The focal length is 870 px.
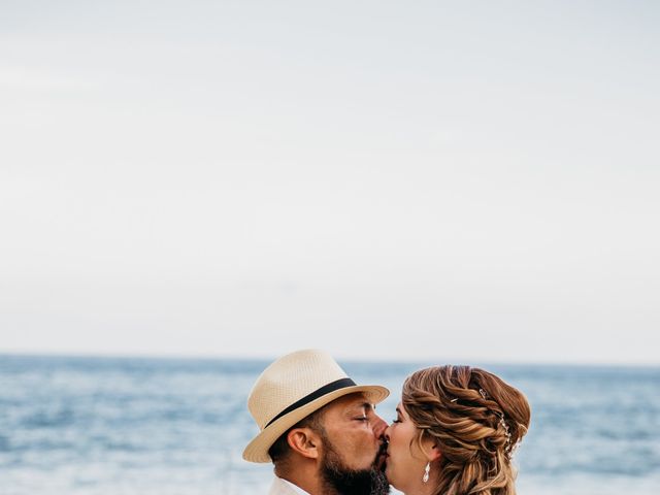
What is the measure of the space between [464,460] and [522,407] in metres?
0.30

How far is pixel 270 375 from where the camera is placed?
358cm

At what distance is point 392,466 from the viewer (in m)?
3.36

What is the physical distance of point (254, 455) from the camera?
362cm

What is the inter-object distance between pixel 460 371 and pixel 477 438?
257 mm

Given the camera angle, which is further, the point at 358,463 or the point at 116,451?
the point at 116,451

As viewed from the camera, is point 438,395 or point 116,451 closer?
point 438,395

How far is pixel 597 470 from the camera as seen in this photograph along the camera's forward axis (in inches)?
712

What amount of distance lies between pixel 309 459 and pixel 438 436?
2.02 ft

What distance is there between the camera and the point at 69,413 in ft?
86.7

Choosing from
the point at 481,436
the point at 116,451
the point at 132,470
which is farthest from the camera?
the point at 116,451

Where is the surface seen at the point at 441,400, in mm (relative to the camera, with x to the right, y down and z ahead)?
(412, 563, 3184)

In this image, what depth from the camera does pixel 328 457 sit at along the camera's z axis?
3484mm

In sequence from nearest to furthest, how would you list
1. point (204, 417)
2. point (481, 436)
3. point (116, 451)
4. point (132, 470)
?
point (481, 436)
point (132, 470)
point (116, 451)
point (204, 417)

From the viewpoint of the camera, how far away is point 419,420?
3221 millimetres

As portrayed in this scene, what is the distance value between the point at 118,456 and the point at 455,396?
1607 centimetres

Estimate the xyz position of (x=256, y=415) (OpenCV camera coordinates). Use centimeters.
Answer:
(-31, 70, 360)

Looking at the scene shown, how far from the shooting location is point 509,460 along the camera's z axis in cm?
325

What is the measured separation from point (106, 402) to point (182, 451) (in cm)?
1193

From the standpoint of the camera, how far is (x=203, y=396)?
117 feet

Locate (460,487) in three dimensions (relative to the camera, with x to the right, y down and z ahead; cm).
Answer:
(47, 86, 312)

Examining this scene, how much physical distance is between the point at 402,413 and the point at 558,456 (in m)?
17.5

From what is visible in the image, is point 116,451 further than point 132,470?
Yes
